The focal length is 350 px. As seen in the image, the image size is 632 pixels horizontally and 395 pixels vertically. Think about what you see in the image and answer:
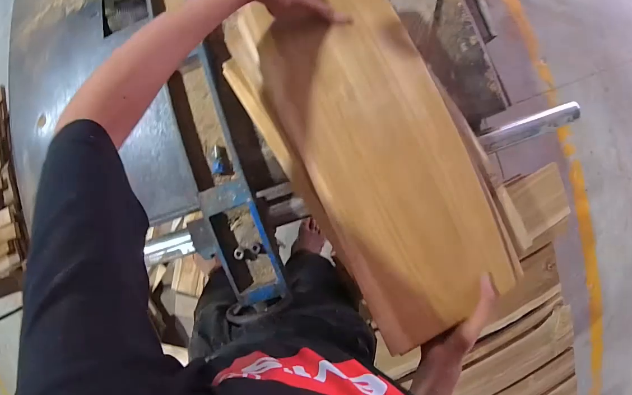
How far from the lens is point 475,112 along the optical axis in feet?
1.81

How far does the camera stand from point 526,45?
1.41 m

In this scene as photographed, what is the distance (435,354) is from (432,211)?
0.19m

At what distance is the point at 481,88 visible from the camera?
54.7 cm

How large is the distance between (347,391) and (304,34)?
40.9cm

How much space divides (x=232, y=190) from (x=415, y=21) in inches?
16.53

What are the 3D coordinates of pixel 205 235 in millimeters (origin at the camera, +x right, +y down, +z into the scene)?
(-184, 65, 553)

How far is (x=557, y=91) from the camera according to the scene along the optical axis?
1.41 meters

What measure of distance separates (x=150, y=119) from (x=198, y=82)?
0.12 meters

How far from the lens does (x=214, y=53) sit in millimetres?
537

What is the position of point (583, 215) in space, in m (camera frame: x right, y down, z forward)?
(1.437, 0.126, 1.446)

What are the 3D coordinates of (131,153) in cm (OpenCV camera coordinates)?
(-32.5, -7.2, 54.3)

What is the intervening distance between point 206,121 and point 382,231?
32.7 centimetres

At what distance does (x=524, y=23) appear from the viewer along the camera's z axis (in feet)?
4.61

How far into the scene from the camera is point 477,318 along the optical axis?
39.1 cm

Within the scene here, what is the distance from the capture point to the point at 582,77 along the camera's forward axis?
55.34 inches

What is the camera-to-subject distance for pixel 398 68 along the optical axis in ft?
1.37

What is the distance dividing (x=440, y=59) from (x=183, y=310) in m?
1.38
